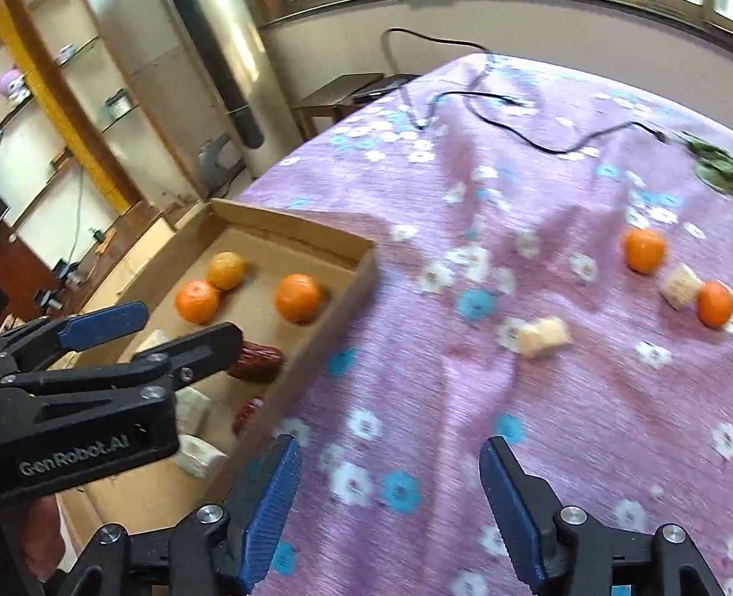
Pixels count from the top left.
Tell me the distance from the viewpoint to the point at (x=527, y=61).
499 mm
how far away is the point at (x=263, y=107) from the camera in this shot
1653 mm
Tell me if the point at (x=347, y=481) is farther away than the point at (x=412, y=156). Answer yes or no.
no
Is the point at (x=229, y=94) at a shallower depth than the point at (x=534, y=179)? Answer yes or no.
no
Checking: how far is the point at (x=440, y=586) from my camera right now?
139 mm
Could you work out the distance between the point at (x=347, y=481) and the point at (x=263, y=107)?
1907 mm
